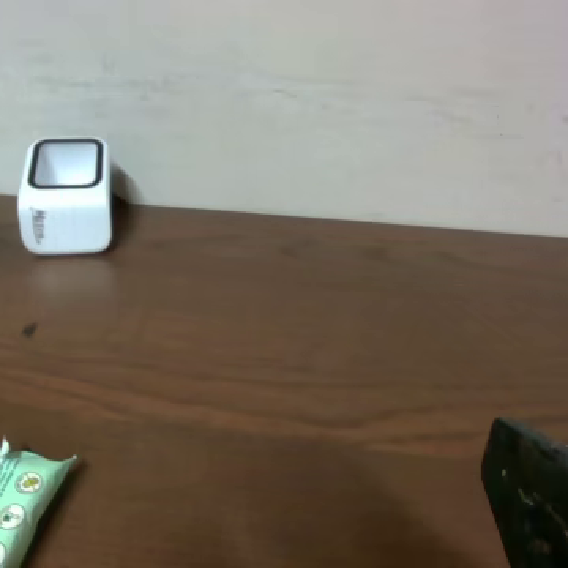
(1) Should a stitched panorama frame go on the right or left edge to reveal more space on the white barcode scanner's side of the gripper?
Solution: left
(2) If the two objects were actually the same size, which would look smaller in the image, the mint packet located at <16, 482> or the white barcode scanner?
Solution: the white barcode scanner
(3) Which of the white barcode scanner or the mint packet located at <16, 482> could the wrist camera touch with a longer straight move?
Solution: the white barcode scanner
